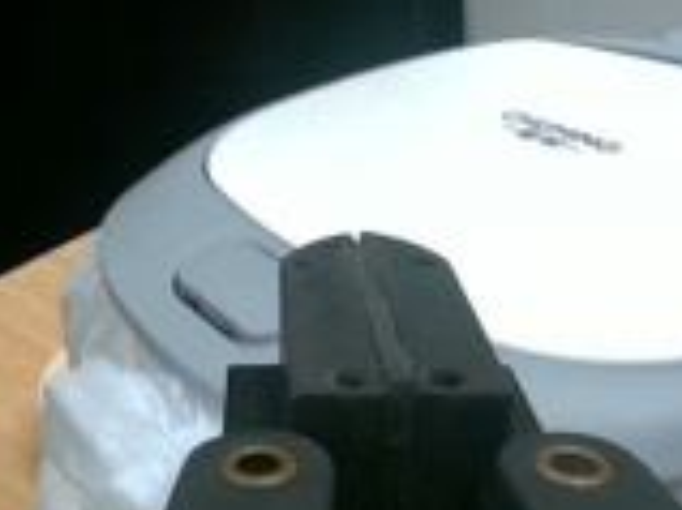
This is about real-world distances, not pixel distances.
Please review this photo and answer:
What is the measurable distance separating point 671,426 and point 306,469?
10.1 cm

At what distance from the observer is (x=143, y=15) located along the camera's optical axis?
162.1cm

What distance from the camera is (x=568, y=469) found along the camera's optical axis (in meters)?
0.074

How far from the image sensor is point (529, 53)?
30.4cm

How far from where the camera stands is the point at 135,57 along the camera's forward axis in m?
1.632

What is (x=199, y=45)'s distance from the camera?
173.5 centimetres

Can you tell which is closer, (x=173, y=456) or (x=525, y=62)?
(x=173, y=456)

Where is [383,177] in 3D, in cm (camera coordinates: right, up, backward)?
(1.0, 1.9, -23.3)

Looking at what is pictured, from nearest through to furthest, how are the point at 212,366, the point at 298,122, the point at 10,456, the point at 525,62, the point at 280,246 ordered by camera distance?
1. the point at 212,366
2. the point at 280,246
3. the point at 298,122
4. the point at 525,62
5. the point at 10,456

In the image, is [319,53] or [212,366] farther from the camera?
[319,53]

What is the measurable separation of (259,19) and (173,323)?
67.05 inches

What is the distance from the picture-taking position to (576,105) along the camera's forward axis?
260mm

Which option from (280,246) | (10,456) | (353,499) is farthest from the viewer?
(10,456)

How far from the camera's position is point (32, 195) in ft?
5.133

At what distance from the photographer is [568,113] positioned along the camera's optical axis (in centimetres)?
25.6

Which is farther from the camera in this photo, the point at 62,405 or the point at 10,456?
the point at 10,456

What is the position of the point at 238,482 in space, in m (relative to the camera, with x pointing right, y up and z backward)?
(-0.008, -0.017, -0.070)

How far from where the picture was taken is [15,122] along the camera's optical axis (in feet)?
4.880

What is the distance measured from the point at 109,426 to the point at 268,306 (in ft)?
0.131

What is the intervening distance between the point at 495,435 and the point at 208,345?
115 mm

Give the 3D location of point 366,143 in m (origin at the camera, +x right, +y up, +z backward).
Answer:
(0.006, 0.030, -0.250)

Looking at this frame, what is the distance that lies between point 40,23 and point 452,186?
1391 mm
